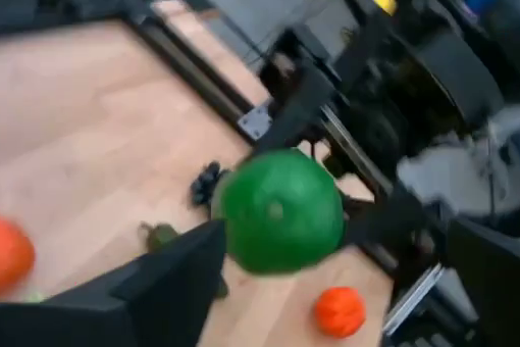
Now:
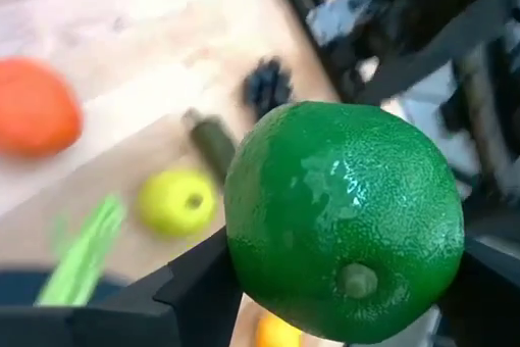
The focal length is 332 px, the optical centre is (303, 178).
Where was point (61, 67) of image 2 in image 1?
[19, 216]
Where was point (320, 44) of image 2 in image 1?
[255, 139]
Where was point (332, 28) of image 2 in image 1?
[264, 125]
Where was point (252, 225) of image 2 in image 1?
moved
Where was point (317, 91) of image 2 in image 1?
hidden
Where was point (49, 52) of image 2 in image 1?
[9, 204]
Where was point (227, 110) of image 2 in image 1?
[179, 215]
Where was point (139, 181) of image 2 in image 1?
hidden
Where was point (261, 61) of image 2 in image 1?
[203, 167]
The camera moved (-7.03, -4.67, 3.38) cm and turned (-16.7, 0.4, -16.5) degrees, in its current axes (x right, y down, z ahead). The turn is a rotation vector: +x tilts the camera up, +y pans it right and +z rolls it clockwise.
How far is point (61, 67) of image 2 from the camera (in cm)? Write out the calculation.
In image 1: (19, 216)
Lens distortion: small
With the camera's turn undone = (19, 216) rotated by (16.7, -0.4, 16.5) degrees = (17, 32)
Disparity in x = 17 − 61 = -44 px
Pixels from centre = 17 − 303 = -286 px
Depth = (focal length × move right − pixels from centre × move ahead) / disparity = (332 × (-7.03) − (-286) × 3.38) / (-44) = (-2333.96 − (-966.68)) / (-44) = -1367.28 / (-44) = 31.1 cm
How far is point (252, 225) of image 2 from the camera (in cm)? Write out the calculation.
In image 1: it moved, so can't triangulate
Estimated depth ≈ 7.7 cm
